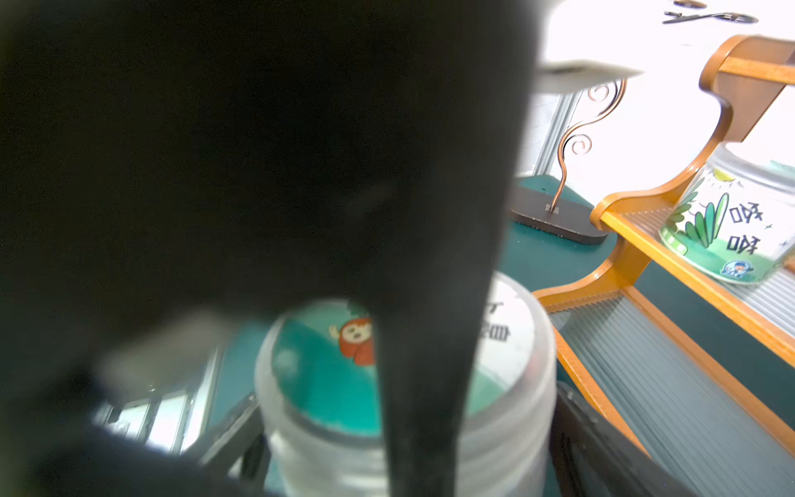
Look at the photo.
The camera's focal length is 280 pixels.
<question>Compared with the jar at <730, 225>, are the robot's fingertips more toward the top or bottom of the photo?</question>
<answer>Bottom.</answer>
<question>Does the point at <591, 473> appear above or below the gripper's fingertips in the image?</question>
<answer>Below.</answer>
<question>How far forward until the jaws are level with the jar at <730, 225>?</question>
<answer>Approx. 15.1 cm.</answer>
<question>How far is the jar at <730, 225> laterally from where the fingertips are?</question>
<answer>26.6 cm to the right.</answer>
